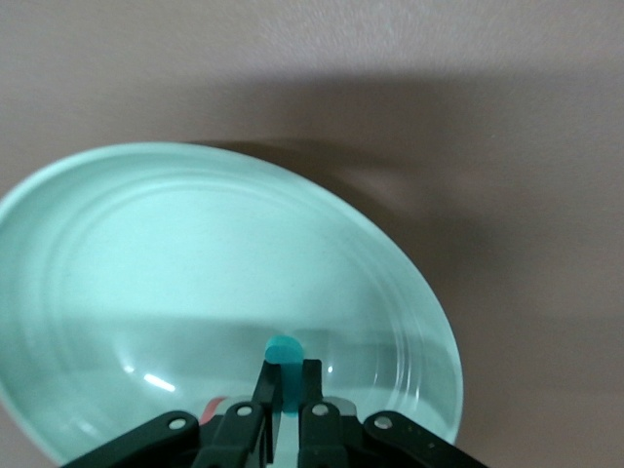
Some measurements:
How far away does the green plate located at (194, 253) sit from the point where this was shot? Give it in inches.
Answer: Around 6 in.
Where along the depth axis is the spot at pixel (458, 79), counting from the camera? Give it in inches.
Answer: It's 5 in away.
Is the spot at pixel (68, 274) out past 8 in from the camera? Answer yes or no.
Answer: No.
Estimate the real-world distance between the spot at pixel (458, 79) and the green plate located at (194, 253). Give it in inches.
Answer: The distance is about 4 in.
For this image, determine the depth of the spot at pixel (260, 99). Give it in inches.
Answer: Maybe 5 in.
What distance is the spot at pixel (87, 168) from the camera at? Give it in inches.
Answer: Close to 5 in.
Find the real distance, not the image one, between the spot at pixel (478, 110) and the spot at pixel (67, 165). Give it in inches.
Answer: That's roughly 5 in.
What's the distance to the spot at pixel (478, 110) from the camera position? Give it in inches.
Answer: Estimated at 5 in.
